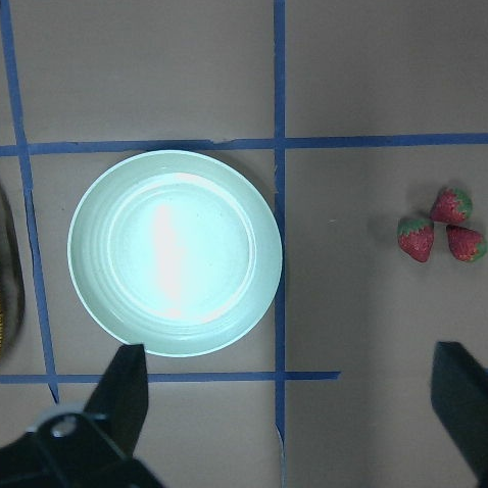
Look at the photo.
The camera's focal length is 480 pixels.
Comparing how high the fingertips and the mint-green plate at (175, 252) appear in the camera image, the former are lower.
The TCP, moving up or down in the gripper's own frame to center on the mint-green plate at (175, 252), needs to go 1.4 in down.
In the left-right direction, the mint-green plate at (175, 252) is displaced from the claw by 3.7 in to the left.
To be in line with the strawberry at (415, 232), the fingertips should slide 5.0 in to the right.
